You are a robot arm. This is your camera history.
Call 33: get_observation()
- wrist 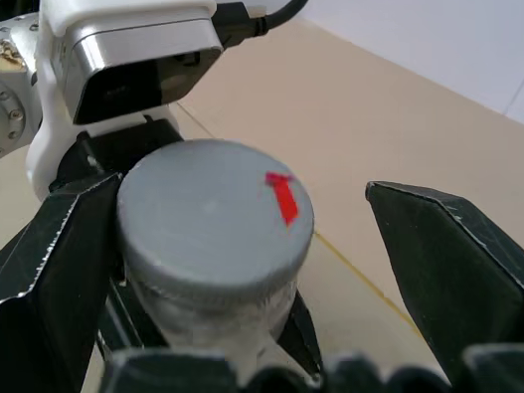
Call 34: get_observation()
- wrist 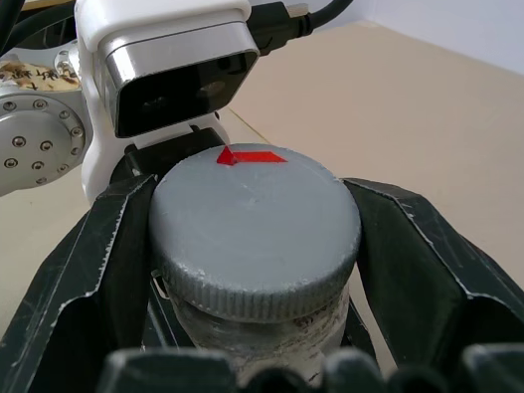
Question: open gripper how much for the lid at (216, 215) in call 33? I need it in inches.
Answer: 1.8

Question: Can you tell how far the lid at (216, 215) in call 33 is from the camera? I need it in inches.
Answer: 3.5

